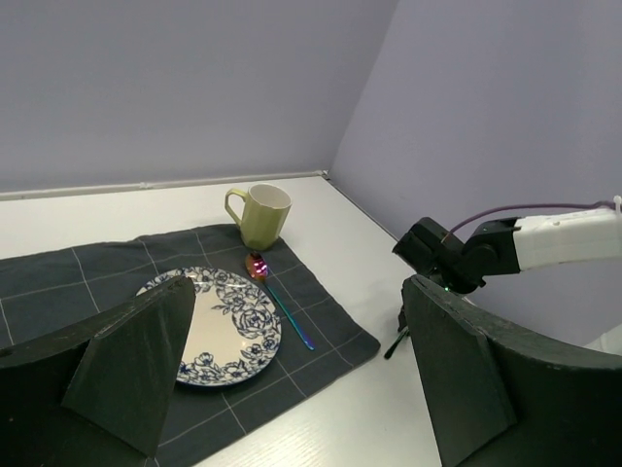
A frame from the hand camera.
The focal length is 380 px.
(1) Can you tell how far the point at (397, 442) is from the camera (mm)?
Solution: 512 millimeters
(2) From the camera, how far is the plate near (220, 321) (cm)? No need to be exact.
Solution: 56 centimeters
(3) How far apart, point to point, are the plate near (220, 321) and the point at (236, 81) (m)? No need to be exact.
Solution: 0.49 meters
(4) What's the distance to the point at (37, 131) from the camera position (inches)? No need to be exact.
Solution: 24 inches
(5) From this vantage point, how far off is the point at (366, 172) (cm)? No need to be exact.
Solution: 106 centimeters
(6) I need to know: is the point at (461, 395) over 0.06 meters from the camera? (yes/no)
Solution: yes
